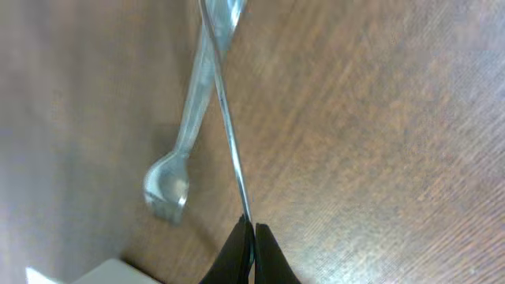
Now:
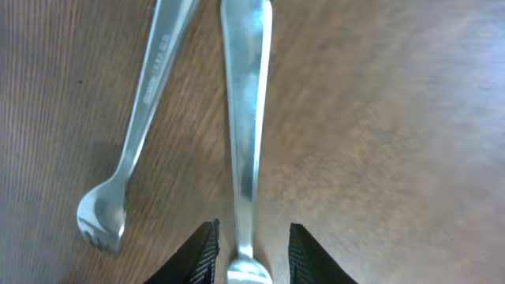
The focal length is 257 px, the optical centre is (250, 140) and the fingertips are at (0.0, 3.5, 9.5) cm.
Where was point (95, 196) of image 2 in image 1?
[158, 170]
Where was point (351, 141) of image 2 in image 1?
[393, 112]
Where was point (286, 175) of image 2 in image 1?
[329, 147]
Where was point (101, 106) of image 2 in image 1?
[162, 90]
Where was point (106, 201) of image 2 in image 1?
[168, 174]
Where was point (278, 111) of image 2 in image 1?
[322, 87]
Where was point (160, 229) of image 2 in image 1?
[214, 200]
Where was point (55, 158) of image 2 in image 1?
[123, 138]
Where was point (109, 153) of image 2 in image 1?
[169, 131]
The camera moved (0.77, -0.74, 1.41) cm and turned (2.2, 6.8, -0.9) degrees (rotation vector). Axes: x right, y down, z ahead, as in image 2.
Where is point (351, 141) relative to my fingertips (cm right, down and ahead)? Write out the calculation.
Match in image 1: (393, 112)
Lens distortion: small
Without the rotation = (393, 112) rotated by (-2.2, -6.8, 0.9) degrees = (355, 125)
Shift in y = 125 − 141 = -16 px
Pixels from centre = 125 − 140 = -15 px
Depth = (focal length × move down − pixels from centre × move ahead) ÷ shift = (257 × (-0.74) − (-15) × 1.41) ÷ (-16) = (-190.18 − (-21.15)) ÷ (-16) = -169.03 ÷ (-16) = 10.6 cm
Right of the camera = (x − centre x) × depth ÷ focal length = (351 − 250) × 10.6 ÷ 257 = 4.2 cm
Down from the camera = (y − centre y) × depth ÷ focal length = (141 − 140) × 10.6 ÷ 257 = 0.0 cm
From the fingertips = (right, down, depth) − fingertips = (4.2, 0.0, 10.6) − (0.0, 3.5, 9.5) = (4.2, -3.5, 1.1) cm
Between the fingers? no
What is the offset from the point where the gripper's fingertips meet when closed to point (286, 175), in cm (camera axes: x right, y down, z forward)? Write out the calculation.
Match in image 1: (329, 147)
Lens distortion: small
Without the rotation = (329, 147) rotated by (-2.2, -6.8, 0.9) degrees = (297, 158)
Shift in y = 158 − 175 = -17 px
Pixels from centre = 158 − 140 = 18 px
Depth = (focal length × move down − pixels from centre × move ahead) ÷ shift = (257 × (-0.74) − 18 × 1.41) ÷ (-17) = (-190.18 − 25.38) ÷ (-17) = -215.56 ÷ (-17) = 12.7 cm
Right of the camera = (x − centre x) × depth ÷ focal length = (286 − 250) × 12.7 ÷ 257 = 1.8 cm
Down from the camera = (y − centre y) × depth ÷ focal length = (175 − 140) × 12.7 ÷ 257 = 1.7 cm
From the fingertips = (right, down, depth) − fingertips = (1.8, 1.7, 12.7) − (0.0, 3.5, 9.5) = (1.8, -1.8, 3.2) cm
Between the fingers? no
